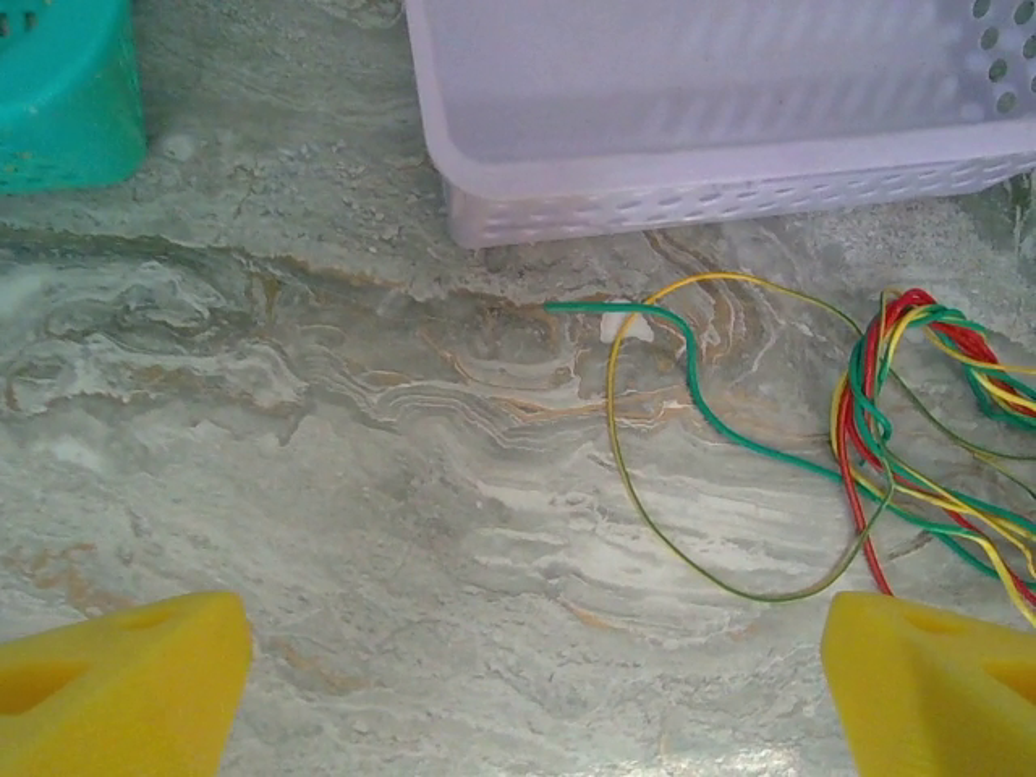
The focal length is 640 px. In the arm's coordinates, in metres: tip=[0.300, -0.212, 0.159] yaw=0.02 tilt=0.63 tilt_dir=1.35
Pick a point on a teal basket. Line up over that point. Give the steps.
Teal basket: pixel (70, 84)
Spot straight below the gripper: (468, 550)
Error right in the picture ≈ -0.091 m
Error up in the picture ≈ 0.103 m
Picture right, in the arm's axes = (cos(yaw), sin(yaw)) = (cos(0.02), sin(0.02)) = (1.000, 0.020)
Picture up, in the arm's axes = (-sin(yaw), cos(yaw)) = (-0.020, 1.000)
Move = error right × picture right + error up × picture up = -0.091 × (1.000, 0.020) + 0.103 × (-0.020, 1.000) = (-0.093, 0.101) m
New position = tip + move = (0.300, -0.212) + (-0.093, 0.101) = (0.207, -0.111) m
Length of the move = √((-0.093)² + 0.101²) = 0.137 m
Lined up before moving (within 0.02 m)? 0.137 ≥ 0.02, so no
